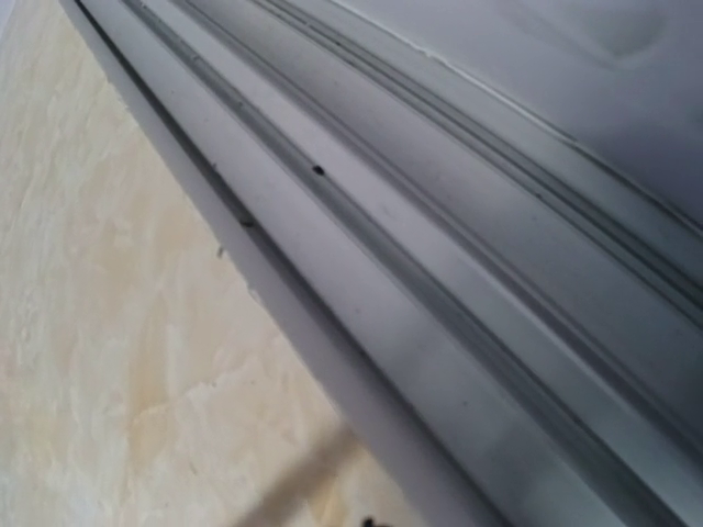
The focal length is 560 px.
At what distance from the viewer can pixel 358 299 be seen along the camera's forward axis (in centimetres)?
14.4

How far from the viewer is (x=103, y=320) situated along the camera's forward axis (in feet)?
0.711

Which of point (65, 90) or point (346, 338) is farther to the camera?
point (65, 90)

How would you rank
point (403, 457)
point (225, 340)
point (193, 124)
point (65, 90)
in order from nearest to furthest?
point (403, 457), point (225, 340), point (193, 124), point (65, 90)

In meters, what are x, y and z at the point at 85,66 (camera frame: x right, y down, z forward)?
(-0.139, -0.106, 0.274)

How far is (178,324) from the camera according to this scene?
0.182m

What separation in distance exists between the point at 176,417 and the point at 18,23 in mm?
389

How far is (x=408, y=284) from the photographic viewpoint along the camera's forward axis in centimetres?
13.9

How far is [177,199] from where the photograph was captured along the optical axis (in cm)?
19.3

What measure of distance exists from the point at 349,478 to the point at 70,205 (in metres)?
0.200

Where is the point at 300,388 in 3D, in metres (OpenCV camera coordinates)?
(-0.012, 0.032, 0.144)

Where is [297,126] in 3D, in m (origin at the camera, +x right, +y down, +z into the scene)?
(-0.016, -0.044, 0.177)

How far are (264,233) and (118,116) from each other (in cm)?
11.7

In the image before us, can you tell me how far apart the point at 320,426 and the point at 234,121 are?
0.108 m

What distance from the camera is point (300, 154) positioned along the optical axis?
6.78 inches

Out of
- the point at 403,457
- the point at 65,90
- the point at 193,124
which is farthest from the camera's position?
the point at 65,90

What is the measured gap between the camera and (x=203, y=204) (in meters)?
0.182

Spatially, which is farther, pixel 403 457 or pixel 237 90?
pixel 237 90

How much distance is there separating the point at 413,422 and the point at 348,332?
0.029m

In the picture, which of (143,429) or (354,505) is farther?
(143,429)

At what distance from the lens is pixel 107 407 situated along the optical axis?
20.7 cm

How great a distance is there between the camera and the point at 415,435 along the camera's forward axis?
12.5cm

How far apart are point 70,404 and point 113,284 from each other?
6.3 centimetres
